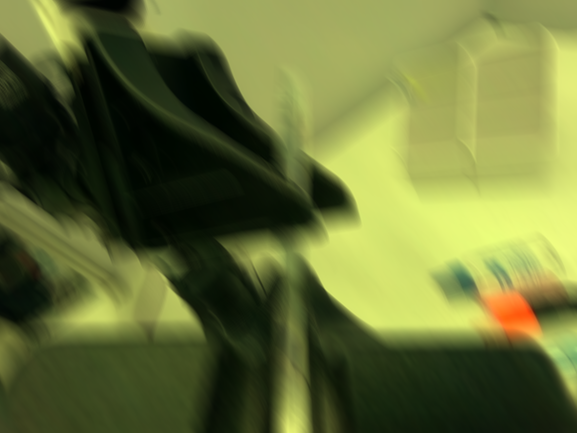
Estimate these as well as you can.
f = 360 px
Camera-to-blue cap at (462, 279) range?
~41.7 cm.
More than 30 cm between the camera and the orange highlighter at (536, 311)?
Yes.
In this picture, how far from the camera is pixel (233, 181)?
~13.5 cm.
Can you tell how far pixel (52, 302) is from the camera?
~100.8 cm.
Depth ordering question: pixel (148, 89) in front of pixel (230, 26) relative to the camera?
Yes.
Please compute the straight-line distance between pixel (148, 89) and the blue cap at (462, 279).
~39.7 cm.
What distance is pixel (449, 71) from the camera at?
~53.6 cm.
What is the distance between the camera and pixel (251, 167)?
~13.0 cm.
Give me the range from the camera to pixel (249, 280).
~60.7 cm.
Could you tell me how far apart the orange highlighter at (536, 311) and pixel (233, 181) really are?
~37.6 cm.
